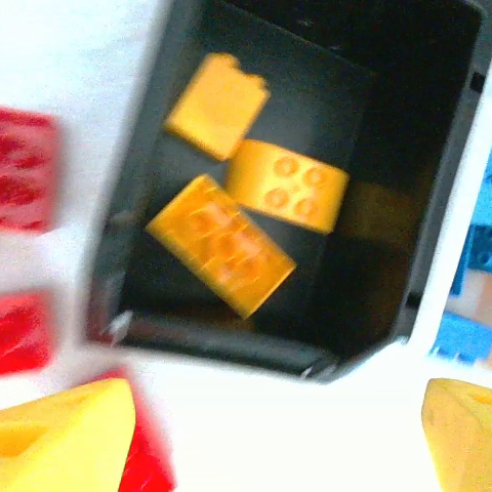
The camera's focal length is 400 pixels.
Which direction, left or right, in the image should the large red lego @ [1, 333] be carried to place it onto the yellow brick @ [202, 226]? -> right
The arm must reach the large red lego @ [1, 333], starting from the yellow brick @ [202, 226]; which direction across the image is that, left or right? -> left
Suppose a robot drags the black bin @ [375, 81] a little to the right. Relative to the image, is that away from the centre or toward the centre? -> away from the centre
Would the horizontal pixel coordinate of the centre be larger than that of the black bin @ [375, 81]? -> no
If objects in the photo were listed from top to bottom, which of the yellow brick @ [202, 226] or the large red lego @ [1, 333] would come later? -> the large red lego
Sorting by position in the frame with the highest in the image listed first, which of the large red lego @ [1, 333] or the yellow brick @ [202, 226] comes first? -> the yellow brick
